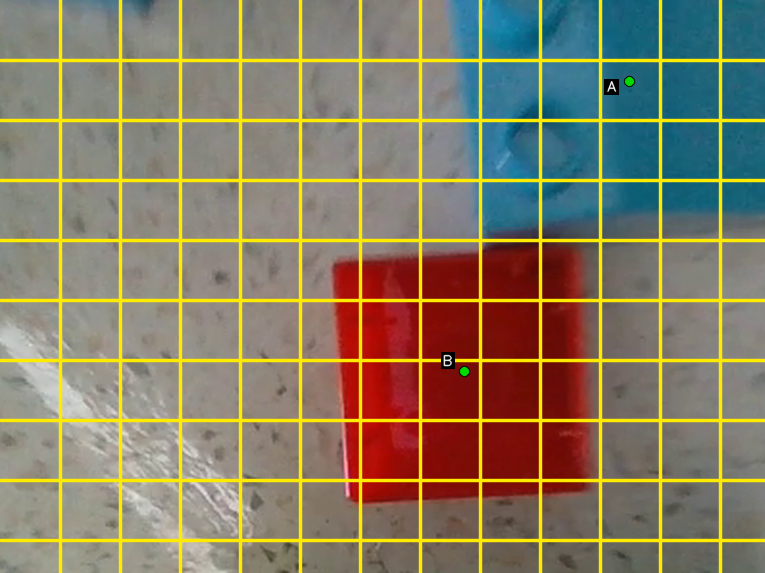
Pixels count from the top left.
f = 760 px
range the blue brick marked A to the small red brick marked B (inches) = 1.6
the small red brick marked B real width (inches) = 1.3
